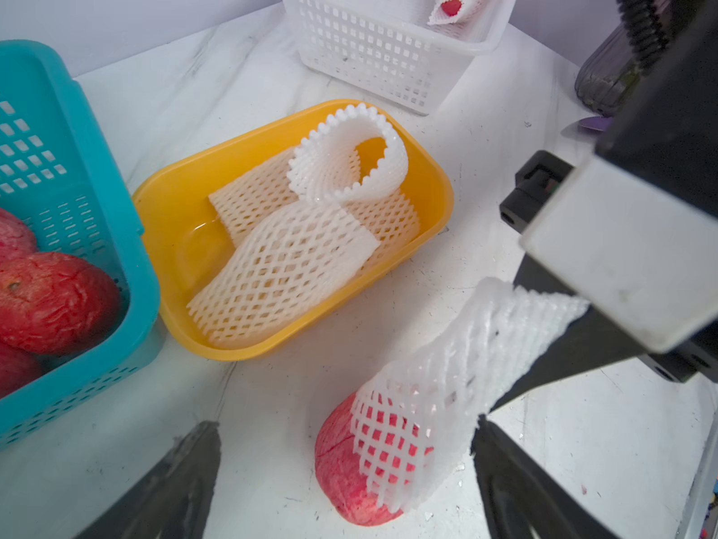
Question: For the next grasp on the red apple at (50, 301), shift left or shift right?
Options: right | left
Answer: left

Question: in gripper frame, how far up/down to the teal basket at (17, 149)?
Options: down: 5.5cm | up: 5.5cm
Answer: up: 5.5cm

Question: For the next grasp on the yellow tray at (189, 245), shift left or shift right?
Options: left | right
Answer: left

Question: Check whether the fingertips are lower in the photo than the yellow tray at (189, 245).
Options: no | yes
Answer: yes

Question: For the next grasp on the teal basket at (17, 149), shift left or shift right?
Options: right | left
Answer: left

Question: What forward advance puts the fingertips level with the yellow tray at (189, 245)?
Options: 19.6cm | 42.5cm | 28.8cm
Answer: 19.6cm

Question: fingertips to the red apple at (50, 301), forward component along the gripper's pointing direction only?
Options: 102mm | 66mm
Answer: 102mm

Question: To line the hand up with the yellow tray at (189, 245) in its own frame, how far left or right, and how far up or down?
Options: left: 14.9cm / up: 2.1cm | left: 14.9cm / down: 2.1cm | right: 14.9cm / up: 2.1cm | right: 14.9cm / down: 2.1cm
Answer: left: 14.9cm / down: 2.1cm

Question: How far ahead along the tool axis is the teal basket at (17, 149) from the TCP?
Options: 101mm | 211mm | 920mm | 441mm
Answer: 211mm

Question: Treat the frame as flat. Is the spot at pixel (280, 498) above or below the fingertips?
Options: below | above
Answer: below

